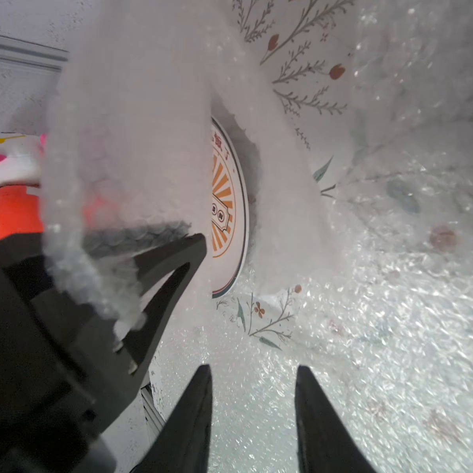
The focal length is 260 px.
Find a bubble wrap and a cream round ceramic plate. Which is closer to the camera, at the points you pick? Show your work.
Bubble wrap: at (465, 343), depth ≈ 12.6 cm
Cream round ceramic plate: at (228, 186), depth ≈ 25.1 cm
Compare the depths: 12.6 < 25.1
Answer: bubble wrap
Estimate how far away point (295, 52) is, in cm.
17.6
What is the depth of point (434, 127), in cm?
12.4
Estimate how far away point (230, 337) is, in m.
0.291
